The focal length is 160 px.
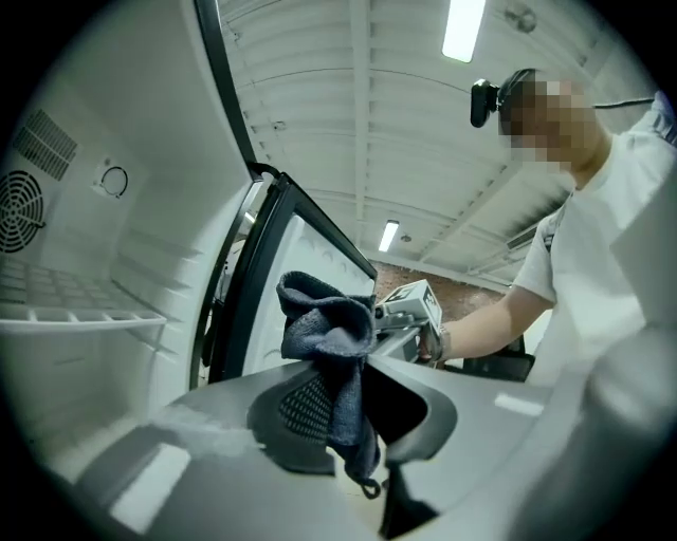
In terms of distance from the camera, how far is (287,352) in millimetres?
92

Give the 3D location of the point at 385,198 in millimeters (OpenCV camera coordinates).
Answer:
(657, -1253, 2414)

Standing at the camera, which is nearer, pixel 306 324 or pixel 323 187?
pixel 306 324

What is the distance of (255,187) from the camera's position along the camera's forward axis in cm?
18.5

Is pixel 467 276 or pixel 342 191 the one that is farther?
pixel 467 276

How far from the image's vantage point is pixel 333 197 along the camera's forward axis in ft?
8.868

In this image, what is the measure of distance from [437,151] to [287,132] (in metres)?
1.834

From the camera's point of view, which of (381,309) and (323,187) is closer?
(381,309)

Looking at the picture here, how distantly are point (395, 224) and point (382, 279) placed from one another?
176.4cm

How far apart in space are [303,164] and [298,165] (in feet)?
0.286

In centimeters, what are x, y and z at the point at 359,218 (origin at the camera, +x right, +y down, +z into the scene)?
(27.1, -110.2, 299.2)

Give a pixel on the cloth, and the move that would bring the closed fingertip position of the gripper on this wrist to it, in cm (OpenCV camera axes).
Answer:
(326, 354), offset (-1.9, -0.5, -2.0)

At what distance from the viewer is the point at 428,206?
7.485 feet

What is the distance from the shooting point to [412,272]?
12.603 feet

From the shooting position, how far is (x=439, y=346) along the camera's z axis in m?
0.177

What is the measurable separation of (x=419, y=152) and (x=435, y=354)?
7.006 feet

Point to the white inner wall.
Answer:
(115, 222)

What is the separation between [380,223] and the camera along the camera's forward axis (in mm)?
3103

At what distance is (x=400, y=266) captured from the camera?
3902 mm
